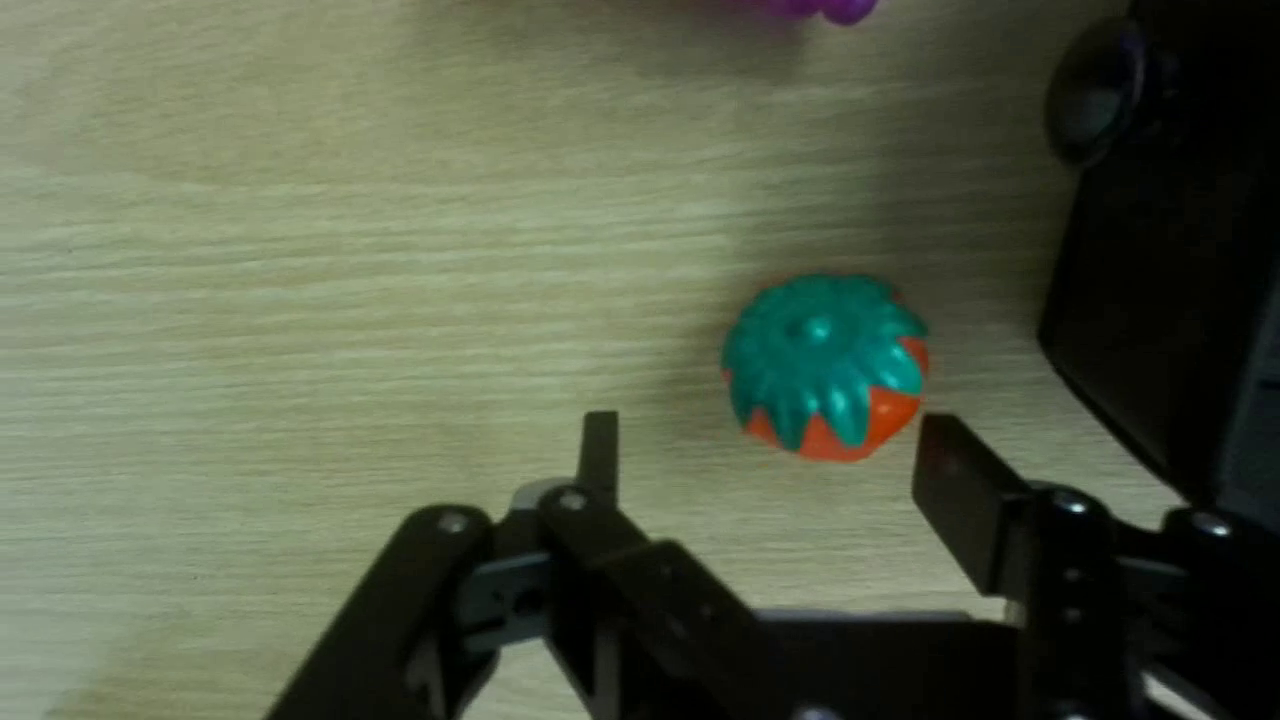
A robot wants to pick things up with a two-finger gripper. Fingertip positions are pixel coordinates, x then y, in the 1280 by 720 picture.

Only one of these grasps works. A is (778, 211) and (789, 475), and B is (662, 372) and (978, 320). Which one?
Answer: A

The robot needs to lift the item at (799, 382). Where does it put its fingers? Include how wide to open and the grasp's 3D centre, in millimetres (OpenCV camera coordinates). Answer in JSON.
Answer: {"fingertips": [[793, 473], [851, 198]], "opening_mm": 78, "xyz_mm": [46, -4, 188]}

